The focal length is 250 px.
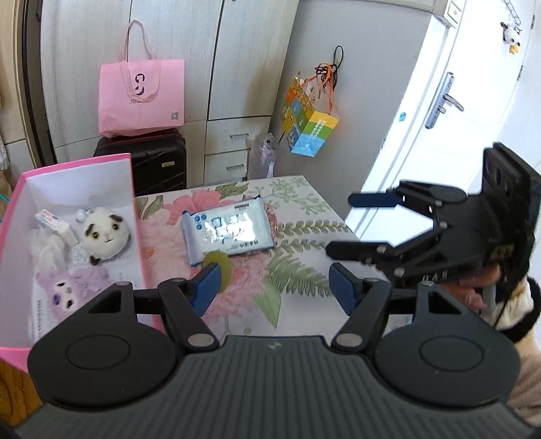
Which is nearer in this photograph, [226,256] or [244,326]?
[244,326]

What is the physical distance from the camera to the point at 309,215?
1.628 ft

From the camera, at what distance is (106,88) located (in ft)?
2.100

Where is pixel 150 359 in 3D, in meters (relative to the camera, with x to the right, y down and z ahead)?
(-0.031, 0.038, 0.049)

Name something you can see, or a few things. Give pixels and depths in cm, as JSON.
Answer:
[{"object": "purple plush", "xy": [68, 289], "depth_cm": 22.3}, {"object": "floral desk", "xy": [298, 267], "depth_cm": 39.4}, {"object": "blue-and-white tissue pack", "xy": [228, 231], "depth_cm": 35.7}, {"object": "white panda plush", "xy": [103, 235], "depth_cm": 27.4}]

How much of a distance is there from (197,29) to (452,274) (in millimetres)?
1026

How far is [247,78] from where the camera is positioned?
3.307 ft

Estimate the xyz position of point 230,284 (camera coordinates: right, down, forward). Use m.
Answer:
(-0.060, 0.108, 0.343)

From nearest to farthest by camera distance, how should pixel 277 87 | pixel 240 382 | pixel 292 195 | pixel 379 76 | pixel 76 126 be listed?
1. pixel 240 382
2. pixel 292 195
3. pixel 379 76
4. pixel 76 126
5. pixel 277 87

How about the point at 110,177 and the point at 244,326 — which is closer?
the point at 244,326

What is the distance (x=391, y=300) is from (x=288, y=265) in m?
0.312

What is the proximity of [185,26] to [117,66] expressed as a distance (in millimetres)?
290

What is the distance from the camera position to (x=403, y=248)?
6.47 inches

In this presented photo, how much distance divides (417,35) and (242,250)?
0.712 metres

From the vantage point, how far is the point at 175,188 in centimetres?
91.4

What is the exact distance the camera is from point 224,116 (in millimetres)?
1088

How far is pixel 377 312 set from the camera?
7.3 centimetres

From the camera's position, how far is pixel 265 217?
37.7 centimetres
